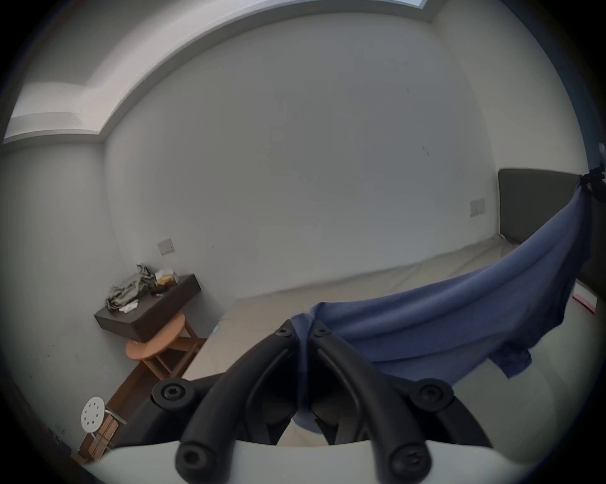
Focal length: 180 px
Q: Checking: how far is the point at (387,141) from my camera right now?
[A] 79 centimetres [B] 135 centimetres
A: A
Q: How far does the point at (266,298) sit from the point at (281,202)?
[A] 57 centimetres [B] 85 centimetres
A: A
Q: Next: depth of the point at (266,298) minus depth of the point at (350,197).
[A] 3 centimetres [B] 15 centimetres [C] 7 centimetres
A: B
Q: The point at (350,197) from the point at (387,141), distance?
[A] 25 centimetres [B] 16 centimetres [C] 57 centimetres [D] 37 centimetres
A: D
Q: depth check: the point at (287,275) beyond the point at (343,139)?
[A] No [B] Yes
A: B
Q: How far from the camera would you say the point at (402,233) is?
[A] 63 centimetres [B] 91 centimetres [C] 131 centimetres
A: B
